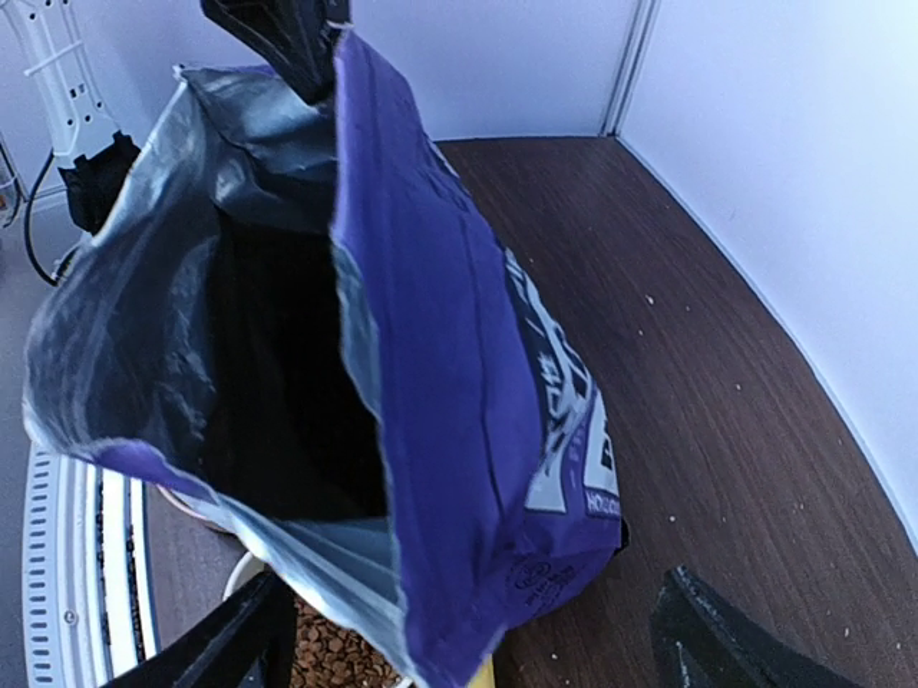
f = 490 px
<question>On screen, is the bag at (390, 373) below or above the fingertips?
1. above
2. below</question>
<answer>1.</answer>
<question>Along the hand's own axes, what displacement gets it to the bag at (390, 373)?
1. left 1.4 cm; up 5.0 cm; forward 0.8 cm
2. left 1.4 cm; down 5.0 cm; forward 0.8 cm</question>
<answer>1.</answer>
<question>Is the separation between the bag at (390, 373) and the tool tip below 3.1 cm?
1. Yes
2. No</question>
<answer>2.</answer>
